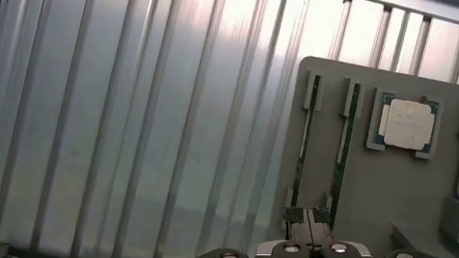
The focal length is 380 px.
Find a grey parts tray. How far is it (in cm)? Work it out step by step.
Location: (393, 185)
Opposite edges: (284, 145), (456, 178)
Size in pixels = √((456 - 284)² + (178 - 145)²) = 175 px
Actual size ≈ 16.8 cm
Depth = focal length × actual size / size in pixels = 380 × 16.8 / 175 = 36.5 cm
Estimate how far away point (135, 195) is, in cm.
36.7
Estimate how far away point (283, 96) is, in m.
0.369
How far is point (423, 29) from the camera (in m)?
0.373
